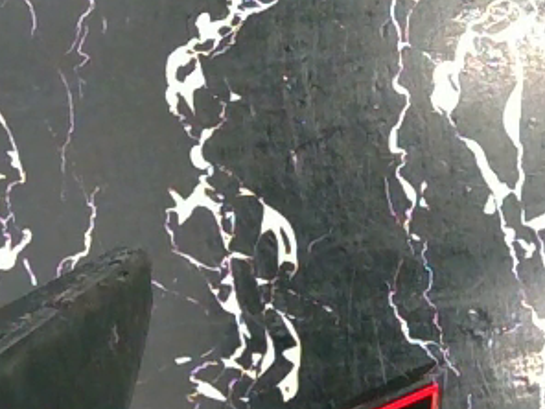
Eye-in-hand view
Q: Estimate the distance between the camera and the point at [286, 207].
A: ~32.4 centimeters
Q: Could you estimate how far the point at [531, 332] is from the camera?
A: ~30.3 centimeters
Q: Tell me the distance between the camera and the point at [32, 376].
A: ~10.9 centimeters
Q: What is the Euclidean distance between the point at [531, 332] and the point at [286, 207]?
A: ~10.9 centimeters
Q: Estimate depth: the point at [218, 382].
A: ~33.3 centimeters
